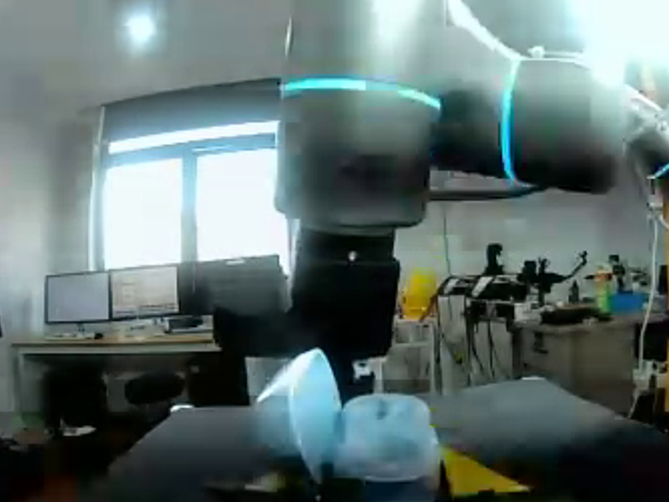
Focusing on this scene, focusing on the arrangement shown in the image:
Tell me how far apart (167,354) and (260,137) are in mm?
1625

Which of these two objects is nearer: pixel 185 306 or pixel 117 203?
pixel 185 306

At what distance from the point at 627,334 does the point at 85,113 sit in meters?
3.804

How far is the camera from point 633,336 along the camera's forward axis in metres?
1.369

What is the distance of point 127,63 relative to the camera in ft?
7.881

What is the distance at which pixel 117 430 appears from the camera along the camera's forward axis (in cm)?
232.9

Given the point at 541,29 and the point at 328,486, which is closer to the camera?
the point at 328,486

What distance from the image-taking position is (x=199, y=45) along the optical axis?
237.3cm

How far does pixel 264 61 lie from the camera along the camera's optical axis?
2.639 metres

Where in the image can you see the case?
(370,448)

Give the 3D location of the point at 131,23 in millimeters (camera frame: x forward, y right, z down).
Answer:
(2032, -1226, -1360)

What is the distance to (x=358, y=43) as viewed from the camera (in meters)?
0.196

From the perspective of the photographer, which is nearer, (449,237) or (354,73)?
(354,73)

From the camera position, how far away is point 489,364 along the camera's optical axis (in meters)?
2.281

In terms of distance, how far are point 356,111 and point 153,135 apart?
10.290 feet

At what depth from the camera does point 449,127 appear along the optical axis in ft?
0.797

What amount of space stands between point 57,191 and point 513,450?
3.386 metres

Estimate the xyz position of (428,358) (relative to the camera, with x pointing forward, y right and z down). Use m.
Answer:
(2.409, 0.557, 0.637)
